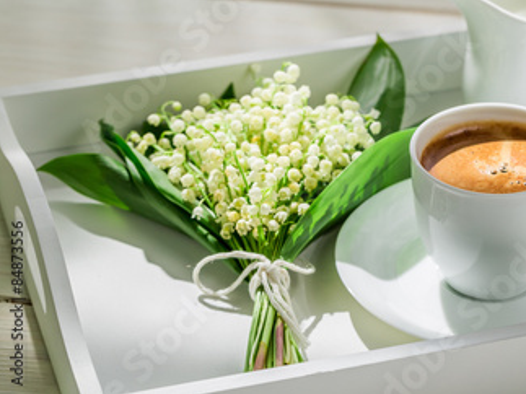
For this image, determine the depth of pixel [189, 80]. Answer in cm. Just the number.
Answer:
91.8
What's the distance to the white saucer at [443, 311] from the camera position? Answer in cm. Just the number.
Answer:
79.3
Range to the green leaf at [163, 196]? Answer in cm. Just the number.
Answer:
84.1
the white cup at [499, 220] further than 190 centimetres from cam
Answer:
No
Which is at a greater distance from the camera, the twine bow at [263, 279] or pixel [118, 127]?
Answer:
pixel [118, 127]
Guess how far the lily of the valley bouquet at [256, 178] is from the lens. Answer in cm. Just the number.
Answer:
83.0
